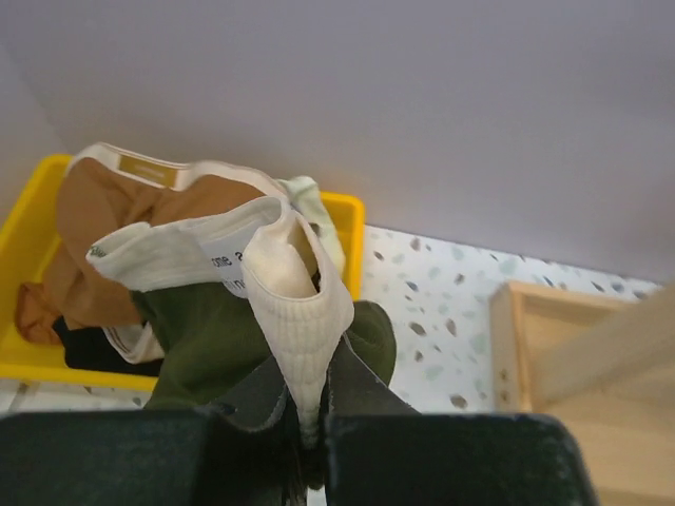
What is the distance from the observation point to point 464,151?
0.431 meters

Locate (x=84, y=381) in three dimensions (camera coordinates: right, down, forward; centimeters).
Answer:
(-23.0, 11.1, 36.1)

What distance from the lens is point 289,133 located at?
0.443 metres

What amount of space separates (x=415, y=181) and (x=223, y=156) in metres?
0.229

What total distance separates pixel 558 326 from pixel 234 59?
1.568 feet

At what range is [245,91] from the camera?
40.4 cm

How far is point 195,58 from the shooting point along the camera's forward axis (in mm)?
380

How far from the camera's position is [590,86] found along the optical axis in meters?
0.350

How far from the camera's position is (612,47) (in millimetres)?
320

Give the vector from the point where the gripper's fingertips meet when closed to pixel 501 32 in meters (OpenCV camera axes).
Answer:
(0.132, -0.202, 0.173)

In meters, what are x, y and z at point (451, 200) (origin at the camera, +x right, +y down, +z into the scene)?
(0.131, -0.067, 0.499)

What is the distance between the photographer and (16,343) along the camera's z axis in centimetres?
40.8

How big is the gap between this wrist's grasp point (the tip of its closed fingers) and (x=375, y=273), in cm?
37.7

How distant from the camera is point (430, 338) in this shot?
1.604 feet

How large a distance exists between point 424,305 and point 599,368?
21.1 cm

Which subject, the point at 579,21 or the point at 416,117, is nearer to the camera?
the point at 579,21

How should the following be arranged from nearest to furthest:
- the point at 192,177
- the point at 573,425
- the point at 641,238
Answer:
the point at 192,177, the point at 573,425, the point at 641,238

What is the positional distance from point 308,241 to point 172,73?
1.226 ft

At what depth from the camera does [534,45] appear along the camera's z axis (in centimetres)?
32.7

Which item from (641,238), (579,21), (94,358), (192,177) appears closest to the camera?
(579,21)

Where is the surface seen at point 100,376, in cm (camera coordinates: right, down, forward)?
(-21.7, 10.7, 36.2)

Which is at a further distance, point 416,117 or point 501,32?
point 416,117

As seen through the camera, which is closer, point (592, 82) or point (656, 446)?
point (592, 82)

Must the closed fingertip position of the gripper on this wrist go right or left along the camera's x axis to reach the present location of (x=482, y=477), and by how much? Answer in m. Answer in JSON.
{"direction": "right", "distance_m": 0.019}

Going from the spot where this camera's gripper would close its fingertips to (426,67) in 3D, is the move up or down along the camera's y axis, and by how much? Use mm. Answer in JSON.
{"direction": "up", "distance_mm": 189}

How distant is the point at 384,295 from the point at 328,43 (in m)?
0.287

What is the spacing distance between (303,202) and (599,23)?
12.37 inches
